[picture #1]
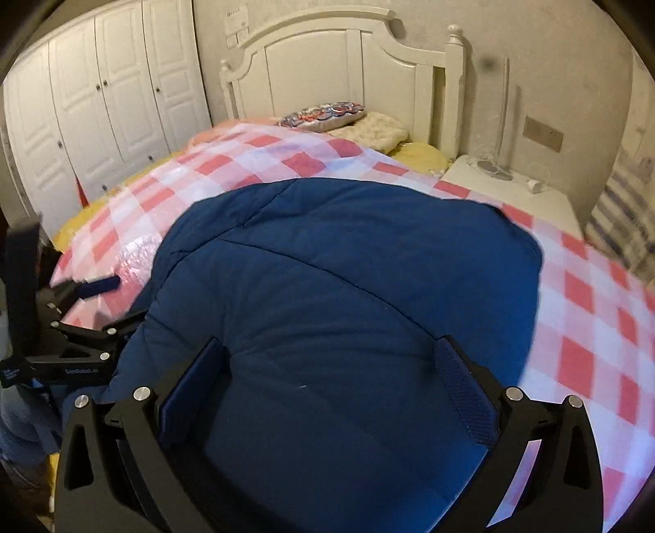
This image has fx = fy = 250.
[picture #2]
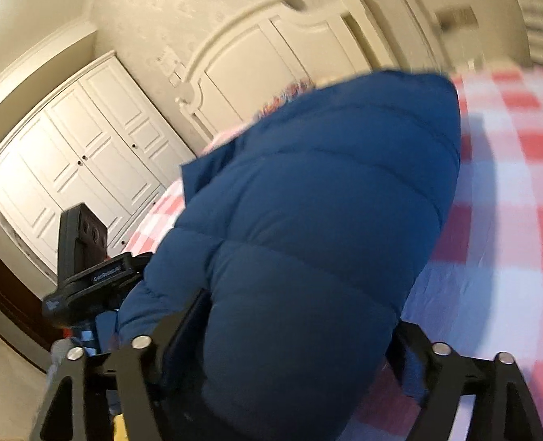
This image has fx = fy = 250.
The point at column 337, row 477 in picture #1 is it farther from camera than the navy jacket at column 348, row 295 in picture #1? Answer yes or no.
No.
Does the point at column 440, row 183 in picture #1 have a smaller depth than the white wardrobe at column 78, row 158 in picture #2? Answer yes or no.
Yes.
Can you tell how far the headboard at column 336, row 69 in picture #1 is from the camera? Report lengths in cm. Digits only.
91.1
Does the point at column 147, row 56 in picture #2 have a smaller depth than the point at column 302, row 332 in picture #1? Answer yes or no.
No.
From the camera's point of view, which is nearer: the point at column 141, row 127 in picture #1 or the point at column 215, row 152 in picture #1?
point at column 215, row 152 in picture #1
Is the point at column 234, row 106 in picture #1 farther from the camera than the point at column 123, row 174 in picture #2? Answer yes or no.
No.
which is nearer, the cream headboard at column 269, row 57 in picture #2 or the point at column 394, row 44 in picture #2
point at column 394, row 44 in picture #2
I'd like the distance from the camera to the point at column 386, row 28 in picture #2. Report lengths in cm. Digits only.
73.3
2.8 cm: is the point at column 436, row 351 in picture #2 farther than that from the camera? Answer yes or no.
Yes.
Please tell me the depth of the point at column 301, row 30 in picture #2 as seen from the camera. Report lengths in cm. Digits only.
90.6
